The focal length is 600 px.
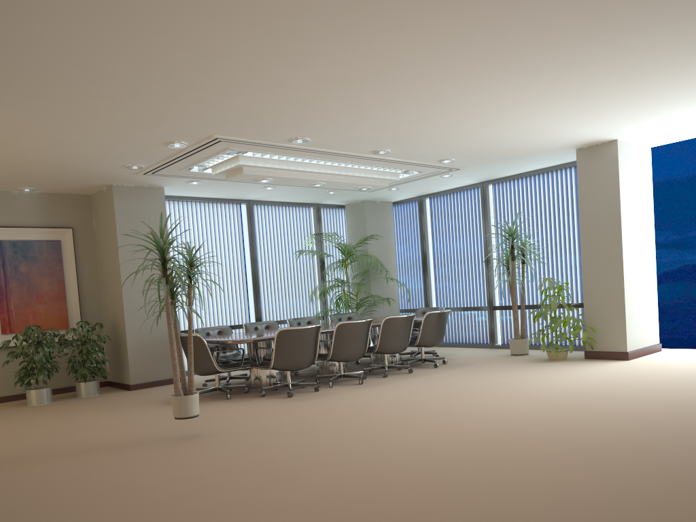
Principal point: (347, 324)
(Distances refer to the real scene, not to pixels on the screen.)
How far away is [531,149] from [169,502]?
6.94 m

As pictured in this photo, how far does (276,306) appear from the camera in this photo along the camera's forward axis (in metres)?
11.5

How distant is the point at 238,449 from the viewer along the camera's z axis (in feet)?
16.2

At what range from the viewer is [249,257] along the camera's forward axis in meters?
11.1

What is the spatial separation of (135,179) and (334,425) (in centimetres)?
514

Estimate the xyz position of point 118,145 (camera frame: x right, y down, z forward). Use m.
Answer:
(-2.55, -2.00, 6.67)

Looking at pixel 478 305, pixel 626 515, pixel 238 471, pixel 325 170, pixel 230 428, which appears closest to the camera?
pixel 626 515

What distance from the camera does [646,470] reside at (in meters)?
3.70

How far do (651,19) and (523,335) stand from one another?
6019 millimetres

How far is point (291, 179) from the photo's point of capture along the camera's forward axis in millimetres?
8423

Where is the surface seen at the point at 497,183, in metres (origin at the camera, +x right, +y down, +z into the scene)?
(2.68, -2.53, 10.75)

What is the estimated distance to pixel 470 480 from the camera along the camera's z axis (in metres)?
3.74

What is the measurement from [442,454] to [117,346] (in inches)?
251

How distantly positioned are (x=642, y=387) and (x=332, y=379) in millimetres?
3658

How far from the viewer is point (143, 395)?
27.2 ft

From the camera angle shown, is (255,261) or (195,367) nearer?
(195,367)

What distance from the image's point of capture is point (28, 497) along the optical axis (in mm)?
4060

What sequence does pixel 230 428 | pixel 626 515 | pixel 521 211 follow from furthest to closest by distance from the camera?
pixel 521 211, pixel 230 428, pixel 626 515

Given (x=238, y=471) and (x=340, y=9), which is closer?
(x=340, y=9)

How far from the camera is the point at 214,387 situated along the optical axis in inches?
304

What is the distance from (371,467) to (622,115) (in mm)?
5327

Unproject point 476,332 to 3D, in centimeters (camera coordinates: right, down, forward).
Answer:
(245, 15, 1148)

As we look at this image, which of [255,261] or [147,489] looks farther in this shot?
[255,261]
